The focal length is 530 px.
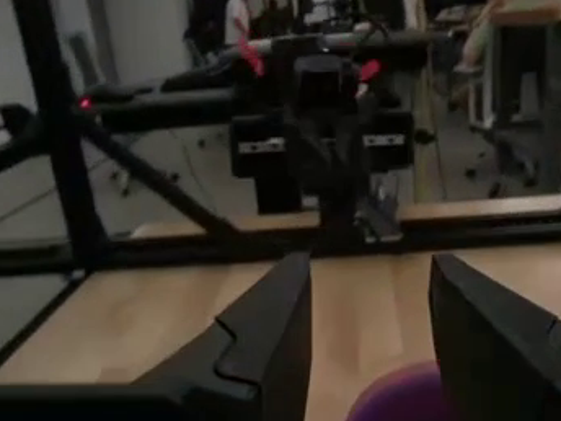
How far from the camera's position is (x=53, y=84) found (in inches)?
26.67

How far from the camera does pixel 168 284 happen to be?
0.716 meters

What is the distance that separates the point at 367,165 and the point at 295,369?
49.1 centimetres

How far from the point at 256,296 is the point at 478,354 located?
3.4 centimetres

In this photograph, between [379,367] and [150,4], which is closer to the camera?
[379,367]

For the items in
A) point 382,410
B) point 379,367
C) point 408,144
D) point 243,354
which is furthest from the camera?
point 408,144

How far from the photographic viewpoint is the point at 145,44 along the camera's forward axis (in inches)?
204.32

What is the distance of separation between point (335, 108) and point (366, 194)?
0.212 m

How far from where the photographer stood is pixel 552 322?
0.230ft

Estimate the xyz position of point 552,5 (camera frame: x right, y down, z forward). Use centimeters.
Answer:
(123.2, -92.7, 228.4)

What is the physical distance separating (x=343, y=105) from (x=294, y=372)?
1.613ft

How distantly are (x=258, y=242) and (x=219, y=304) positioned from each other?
0.139 m

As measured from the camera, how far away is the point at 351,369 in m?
0.501

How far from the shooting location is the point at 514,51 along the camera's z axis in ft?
9.426

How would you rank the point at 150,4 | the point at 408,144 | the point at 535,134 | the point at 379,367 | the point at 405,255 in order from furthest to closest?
the point at 150,4 > the point at 535,134 > the point at 405,255 > the point at 408,144 > the point at 379,367

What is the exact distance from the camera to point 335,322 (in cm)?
58.1

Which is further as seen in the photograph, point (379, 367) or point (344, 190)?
point (344, 190)

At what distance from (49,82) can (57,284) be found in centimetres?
27.8

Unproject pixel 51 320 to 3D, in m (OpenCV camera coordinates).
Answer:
(-0.274, 0.132, 0.661)

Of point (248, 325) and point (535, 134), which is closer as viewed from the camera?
point (248, 325)

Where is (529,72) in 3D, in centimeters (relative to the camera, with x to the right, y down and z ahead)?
(141.9, -78.5, 290.4)

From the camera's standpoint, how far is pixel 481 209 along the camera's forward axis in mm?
838

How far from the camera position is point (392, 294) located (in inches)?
24.54
